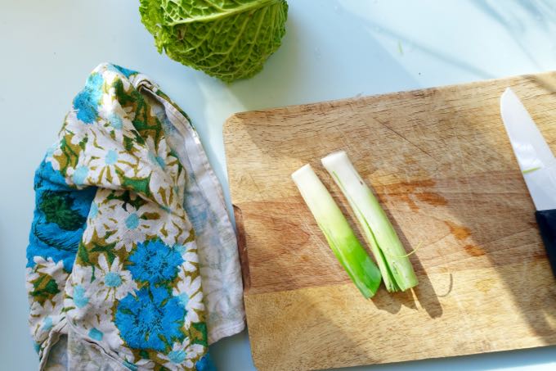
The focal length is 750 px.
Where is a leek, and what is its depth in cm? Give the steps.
Position in the image: (372, 224)
Edges: (334, 152), (408, 287)
Apparent size = √((408 - 334)² + (287 - 152)²) = 154 px
Real size ≈ 14.5 cm
Depth = focal length × real size / apparent size = 750 × 14.5 / 154 = 70.6 cm
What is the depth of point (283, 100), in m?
0.76
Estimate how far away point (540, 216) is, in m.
0.71
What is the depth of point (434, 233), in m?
0.73
